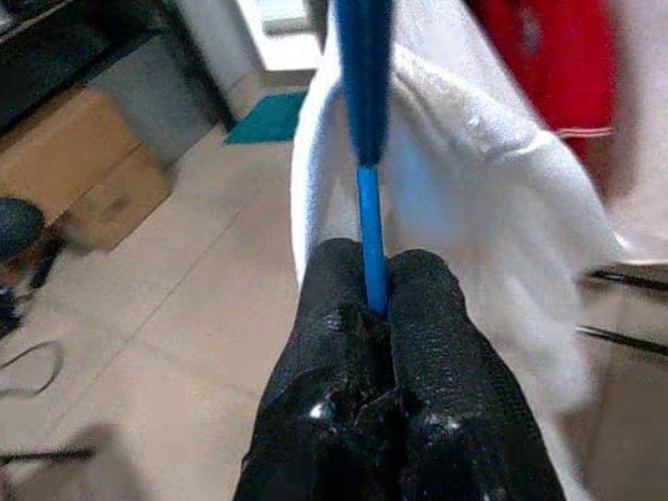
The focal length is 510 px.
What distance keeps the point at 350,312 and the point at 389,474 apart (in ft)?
0.070

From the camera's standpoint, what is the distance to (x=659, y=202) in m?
0.635

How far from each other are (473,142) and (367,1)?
0.261 feet

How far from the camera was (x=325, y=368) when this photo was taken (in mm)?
61

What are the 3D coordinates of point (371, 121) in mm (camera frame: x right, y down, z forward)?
(6, -21, 79)

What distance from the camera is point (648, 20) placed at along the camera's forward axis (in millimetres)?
526

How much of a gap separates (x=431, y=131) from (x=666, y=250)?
2.302ft

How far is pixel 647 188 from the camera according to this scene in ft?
2.067

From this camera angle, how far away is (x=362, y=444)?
0.058m

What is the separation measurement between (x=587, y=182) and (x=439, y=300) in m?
0.117

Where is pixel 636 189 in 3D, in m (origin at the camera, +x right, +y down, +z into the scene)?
(0.398, -0.080, 0.640)

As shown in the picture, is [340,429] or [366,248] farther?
[366,248]

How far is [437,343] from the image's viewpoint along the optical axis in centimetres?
6.5

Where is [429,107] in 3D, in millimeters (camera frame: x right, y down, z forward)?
(25, -37, 126)

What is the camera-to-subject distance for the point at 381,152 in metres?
0.083

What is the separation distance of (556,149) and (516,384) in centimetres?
10.8

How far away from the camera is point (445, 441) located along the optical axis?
55 mm

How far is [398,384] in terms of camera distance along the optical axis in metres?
0.063
